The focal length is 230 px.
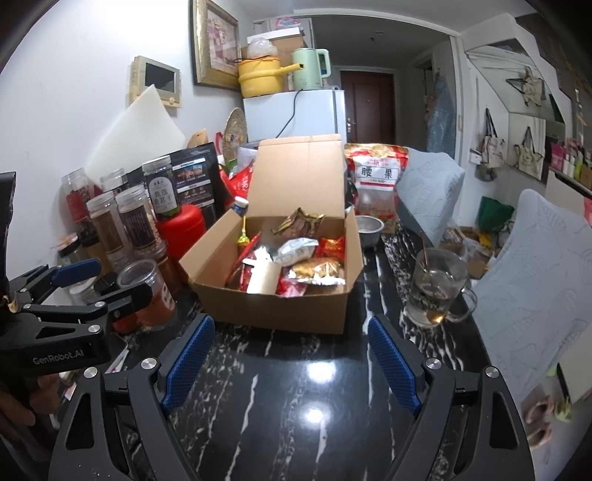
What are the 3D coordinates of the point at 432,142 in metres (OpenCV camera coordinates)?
(1.314, -1.027, 1.641)

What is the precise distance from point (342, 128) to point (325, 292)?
0.91 m

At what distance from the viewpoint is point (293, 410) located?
0.764 ft

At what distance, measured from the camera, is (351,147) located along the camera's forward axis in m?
0.54

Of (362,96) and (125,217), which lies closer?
(125,217)

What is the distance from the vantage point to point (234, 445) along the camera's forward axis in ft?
0.63

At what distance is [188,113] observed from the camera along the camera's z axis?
66.9 cm

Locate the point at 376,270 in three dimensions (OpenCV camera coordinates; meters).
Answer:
(0.179, 0.037, 0.453)

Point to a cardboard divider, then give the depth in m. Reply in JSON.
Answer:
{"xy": [263, 278], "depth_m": 0.368}

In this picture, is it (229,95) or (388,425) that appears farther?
(229,95)

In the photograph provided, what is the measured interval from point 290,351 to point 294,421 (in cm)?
10.8

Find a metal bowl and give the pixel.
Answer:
[368, 229]

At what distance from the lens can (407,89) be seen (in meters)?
2.42

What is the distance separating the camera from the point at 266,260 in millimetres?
388

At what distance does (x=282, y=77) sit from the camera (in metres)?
0.89

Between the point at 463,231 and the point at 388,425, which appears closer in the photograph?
the point at 388,425

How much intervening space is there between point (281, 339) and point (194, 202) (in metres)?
0.36

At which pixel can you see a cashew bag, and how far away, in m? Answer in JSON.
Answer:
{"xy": [377, 178], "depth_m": 0.518}

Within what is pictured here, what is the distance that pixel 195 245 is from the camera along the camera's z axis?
1.200 feet

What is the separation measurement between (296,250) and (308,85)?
930mm

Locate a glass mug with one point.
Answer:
[436, 287]
